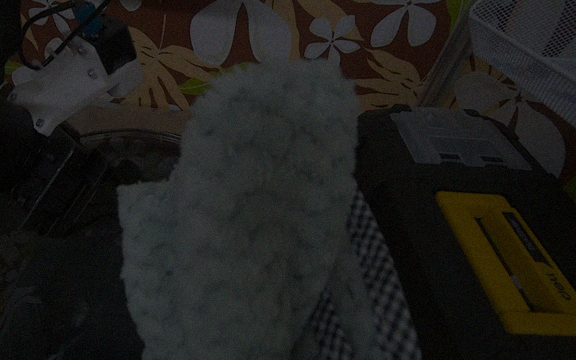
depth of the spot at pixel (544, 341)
The distance from the camera to the spot at pixel (544, 341) is 24.0 centimetres.
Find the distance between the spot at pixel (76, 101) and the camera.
Relative to the camera, the spot at pixel (76, 101) sits at a depth of 19.8 centimetres.
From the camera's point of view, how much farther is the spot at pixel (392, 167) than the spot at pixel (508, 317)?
From the viewpoint, the spot at pixel (392, 167) is farther than the spot at pixel (508, 317) by approximately 9.7 centimetres.
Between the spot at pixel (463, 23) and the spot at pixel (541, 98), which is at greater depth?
Between the spot at pixel (463, 23) and the spot at pixel (541, 98), the more distant from the lens is the spot at pixel (463, 23).
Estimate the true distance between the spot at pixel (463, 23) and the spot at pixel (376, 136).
The spot at pixel (463, 23) and the spot at pixel (376, 136) sit about 33.4 centimetres from each other.
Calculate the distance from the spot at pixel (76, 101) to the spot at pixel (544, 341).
The straight-line distance between the spot at pixel (76, 101) and the spot at pixel (544, 341) is 35.6 centimetres.
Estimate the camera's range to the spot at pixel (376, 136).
In this image, the depth of the spot at pixel (376, 136) is roughly 37.7 centimetres.
